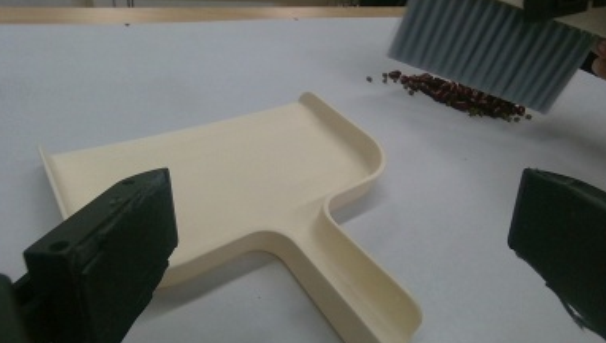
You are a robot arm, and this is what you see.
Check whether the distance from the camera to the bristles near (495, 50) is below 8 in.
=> nope
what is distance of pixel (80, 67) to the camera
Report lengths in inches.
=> about 10.1 in
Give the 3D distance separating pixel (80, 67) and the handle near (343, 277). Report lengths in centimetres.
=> about 24.4 cm
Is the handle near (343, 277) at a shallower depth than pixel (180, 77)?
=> yep
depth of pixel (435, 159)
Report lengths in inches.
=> about 10.2 in
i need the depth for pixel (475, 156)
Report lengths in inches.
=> about 10.8 in
